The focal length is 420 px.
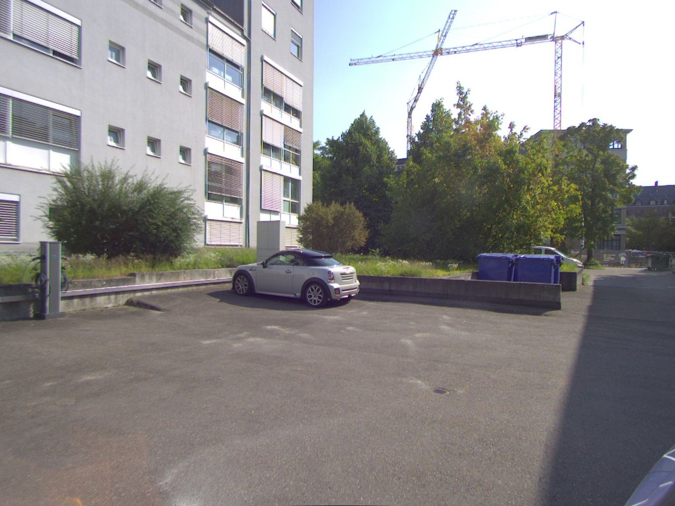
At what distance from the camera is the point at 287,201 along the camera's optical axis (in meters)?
26.6

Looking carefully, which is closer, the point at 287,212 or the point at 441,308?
the point at 441,308

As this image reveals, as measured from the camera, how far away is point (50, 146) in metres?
14.0

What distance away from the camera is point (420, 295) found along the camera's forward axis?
1155cm

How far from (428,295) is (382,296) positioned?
4.07 ft

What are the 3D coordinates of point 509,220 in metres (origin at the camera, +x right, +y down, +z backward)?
(7.68, -1.38, -18.58)

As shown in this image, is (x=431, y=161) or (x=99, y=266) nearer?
(x=99, y=266)

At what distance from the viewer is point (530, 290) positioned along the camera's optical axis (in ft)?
33.1

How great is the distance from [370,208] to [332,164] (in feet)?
17.1

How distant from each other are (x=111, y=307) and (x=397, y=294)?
23.8 ft

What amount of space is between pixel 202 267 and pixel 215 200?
865 centimetres

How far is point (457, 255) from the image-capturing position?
19964 millimetres

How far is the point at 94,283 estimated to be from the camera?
31.3 feet

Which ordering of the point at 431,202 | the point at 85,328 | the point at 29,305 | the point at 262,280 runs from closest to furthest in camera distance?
the point at 85,328 < the point at 29,305 < the point at 262,280 < the point at 431,202

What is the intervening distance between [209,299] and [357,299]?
3946mm

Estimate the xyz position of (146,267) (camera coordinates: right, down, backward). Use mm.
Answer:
(-5078, 354, -11193)

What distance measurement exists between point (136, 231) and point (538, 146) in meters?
18.3

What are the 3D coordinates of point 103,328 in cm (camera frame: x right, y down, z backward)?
(-410, 127, -741)

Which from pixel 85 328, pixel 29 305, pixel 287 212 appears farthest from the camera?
pixel 287 212

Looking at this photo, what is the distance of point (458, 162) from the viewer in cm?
1932

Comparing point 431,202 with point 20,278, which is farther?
point 431,202

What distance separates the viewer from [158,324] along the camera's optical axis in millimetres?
7900

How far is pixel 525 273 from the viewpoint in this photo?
47.0 ft
